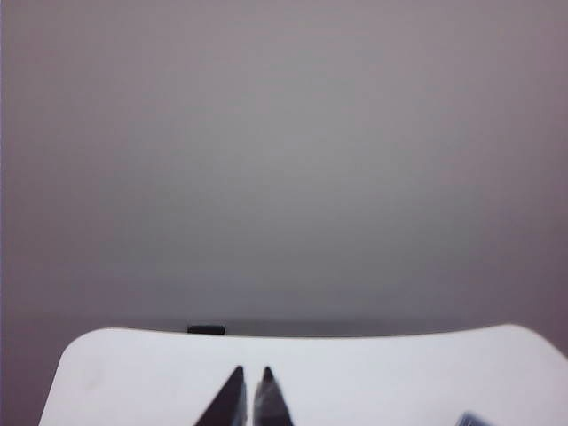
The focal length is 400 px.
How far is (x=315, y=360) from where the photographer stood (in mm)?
534

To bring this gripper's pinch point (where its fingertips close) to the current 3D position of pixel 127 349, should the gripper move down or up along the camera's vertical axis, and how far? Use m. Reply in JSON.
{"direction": "down", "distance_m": 0.125}

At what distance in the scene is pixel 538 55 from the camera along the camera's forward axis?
76.6 cm

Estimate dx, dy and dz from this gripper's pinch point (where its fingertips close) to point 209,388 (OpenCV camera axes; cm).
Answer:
(-8.4, 16.1, 36.7)

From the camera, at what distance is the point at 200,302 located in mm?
855

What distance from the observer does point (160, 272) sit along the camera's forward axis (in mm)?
804

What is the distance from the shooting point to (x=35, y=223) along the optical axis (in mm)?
707

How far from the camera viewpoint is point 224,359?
504 mm

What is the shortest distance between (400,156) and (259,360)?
1.600ft

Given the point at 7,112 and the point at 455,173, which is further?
the point at 455,173

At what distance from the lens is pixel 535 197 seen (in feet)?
2.972

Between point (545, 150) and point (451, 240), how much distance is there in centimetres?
27.0

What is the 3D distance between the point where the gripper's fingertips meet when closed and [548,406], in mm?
622

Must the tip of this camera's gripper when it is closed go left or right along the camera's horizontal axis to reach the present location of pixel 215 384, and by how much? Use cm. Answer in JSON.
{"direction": "left", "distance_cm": 7.9}

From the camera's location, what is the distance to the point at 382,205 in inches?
33.06

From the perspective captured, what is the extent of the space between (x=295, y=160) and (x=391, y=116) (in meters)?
0.199

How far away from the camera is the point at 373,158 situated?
0.788 m

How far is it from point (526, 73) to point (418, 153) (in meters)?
0.250

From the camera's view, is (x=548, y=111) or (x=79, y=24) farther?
(x=548, y=111)

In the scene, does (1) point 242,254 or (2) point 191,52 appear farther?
(1) point 242,254

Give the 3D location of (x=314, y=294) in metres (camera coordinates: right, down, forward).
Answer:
(0.052, 0.181, 0.910)

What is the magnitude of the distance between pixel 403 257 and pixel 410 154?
0.799ft

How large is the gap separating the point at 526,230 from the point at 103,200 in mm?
909

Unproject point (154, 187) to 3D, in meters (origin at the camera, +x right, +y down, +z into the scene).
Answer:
(-0.245, -0.047, 0.723)

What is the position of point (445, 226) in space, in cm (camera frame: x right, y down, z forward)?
(34.0, 2.8, 89.5)
